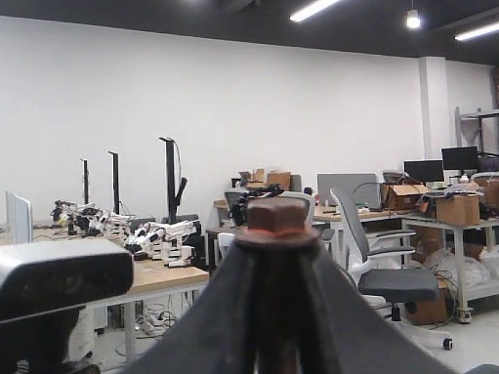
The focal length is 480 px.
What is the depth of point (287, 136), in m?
5.71
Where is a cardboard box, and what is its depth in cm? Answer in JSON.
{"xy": [458, 210], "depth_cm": 341.3}
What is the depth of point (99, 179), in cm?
462.1
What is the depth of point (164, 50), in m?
5.04
